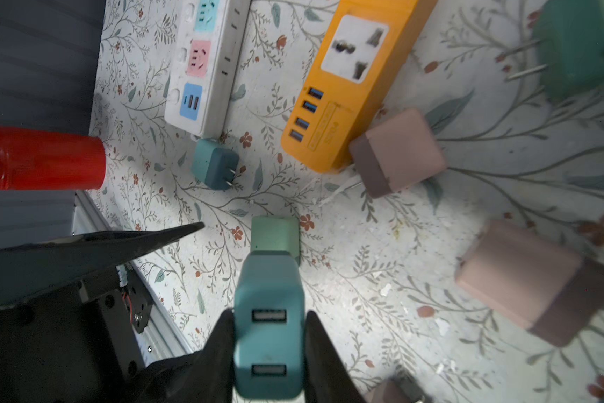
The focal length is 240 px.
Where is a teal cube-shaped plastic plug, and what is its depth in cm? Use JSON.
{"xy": [216, 160], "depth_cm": 24.3}
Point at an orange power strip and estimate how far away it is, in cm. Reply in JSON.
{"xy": [381, 15], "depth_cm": 14.5}
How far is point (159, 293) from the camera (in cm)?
36.5
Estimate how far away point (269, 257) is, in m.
0.106
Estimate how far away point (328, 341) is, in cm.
7.6
